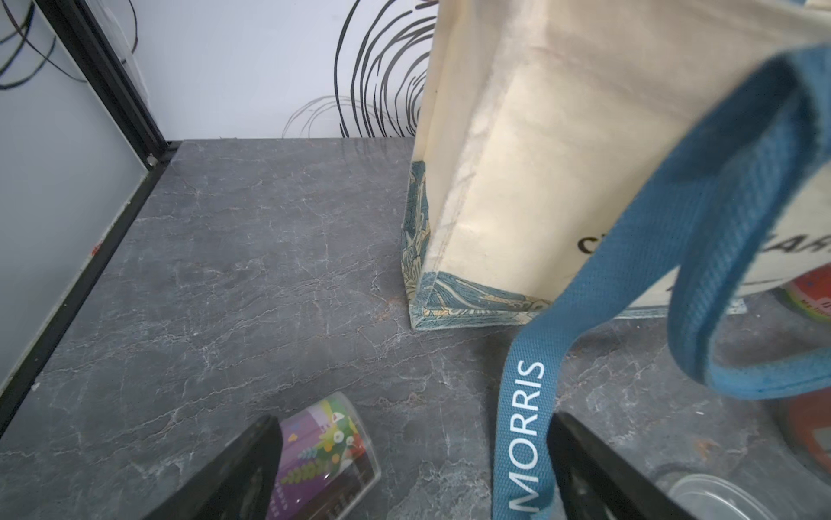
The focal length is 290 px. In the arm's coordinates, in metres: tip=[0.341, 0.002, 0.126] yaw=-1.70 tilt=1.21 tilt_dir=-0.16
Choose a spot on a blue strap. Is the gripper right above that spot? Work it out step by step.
Blue strap: pixel (742, 176)
Going straight down, the gripper lands at: (394, 484)
Error right in the picture ≈ 0.087 m
Error up in the picture ≈ 0.046 m
Picture right, in the arm's axes = (cos(yaw), sin(yaw)) = (cos(-1.70), sin(-1.70)) = (-0.129, -0.992)
Picture up, in the arm's axes = (-sin(yaw), cos(yaw)) = (0.992, -0.129)
Move = error right × picture right + error up × picture up = 0.087 × (-0.129, -0.992) + 0.046 × (0.992, -0.129) = (0.034, -0.092) m
Goal = tip + move = (0.341, 0.002) + (0.034, -0.092) = (0.375, -0.090) m
Distance to move = √(0.034² + (-0.092)²) = 0.098 m
Lined up (within 0.02 m)? 0.098 ≥ 0.02, so no
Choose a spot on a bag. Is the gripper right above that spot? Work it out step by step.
Bag: pixel (567, 91)
Going straight down, the gripper lands at: (394, 484)
Error right in the picture ≈ 0.046 m
Error up in the picture ≈ 0.081 m
Picture right, in the arm's axes = (cos(yaw), sin(yaw)) = (cos(-1.70), sin(-1.70)) = (-0.129, -0.992)
Picture up, in the arm's axes = (-sin(yaw), cos(yaw)) = (0.992, -0.129)
Move = error right × picture right + error up × picture up = 0.046 × (-0.129, -0.992) + 0.081 × (0.992, -0.129) = (0.074, -0.056) m
Goal = tip + move = (0.341, 0.002) + (0.074, -0.056) = (0.415, -0.054) m
Distance to move = √(0.074² + (-0.056)²) = 0.093 m
Lined up (within 0.02 m)? 0.093 ≥ 0.02, so no
